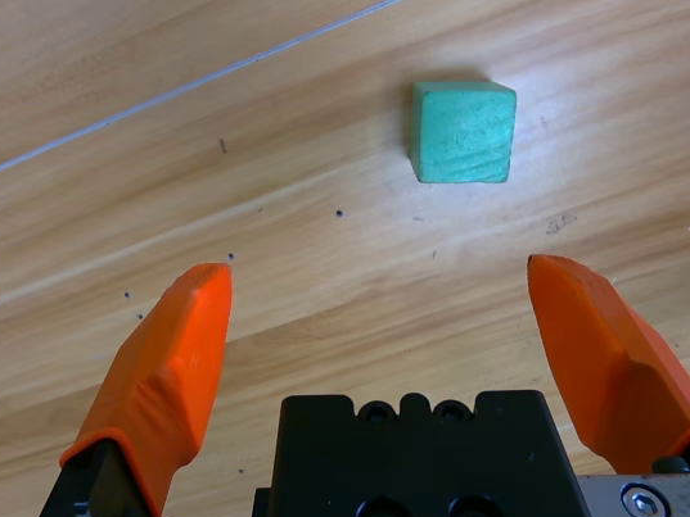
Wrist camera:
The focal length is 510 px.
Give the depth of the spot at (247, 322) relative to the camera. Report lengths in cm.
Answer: roughly 31 centimeters
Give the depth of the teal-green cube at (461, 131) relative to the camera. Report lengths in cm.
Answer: roughly 22 centimeters
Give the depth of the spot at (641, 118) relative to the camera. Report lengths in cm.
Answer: roughly 25 centimeters
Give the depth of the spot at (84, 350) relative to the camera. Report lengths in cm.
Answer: roughly 32 centimeters
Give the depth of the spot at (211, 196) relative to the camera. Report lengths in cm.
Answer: roughly 27 centimeters
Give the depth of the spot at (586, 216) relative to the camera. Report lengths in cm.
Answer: roughly 27 centimeters
